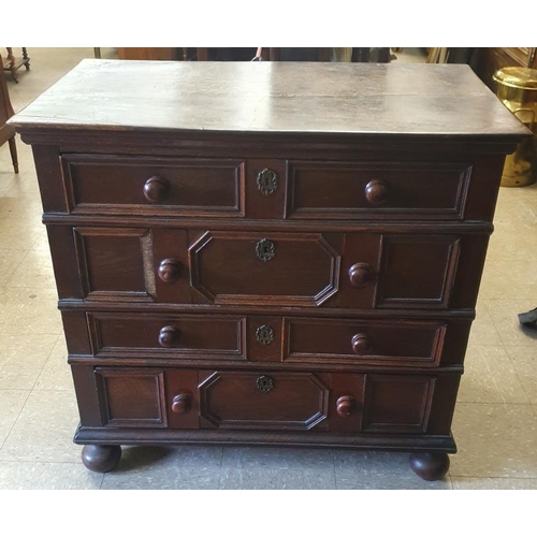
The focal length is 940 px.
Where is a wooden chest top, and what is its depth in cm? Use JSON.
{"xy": [274, 98], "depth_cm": 211.7}
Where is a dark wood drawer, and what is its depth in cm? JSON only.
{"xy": [277, 269], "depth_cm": 211.4}
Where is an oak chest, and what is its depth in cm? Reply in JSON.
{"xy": [270, 249], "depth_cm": 208.6}
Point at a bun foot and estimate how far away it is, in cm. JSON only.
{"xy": [100, 456], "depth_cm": 236.6}
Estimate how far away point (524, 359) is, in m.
2.828
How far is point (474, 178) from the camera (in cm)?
200.6
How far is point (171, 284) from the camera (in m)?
2.132
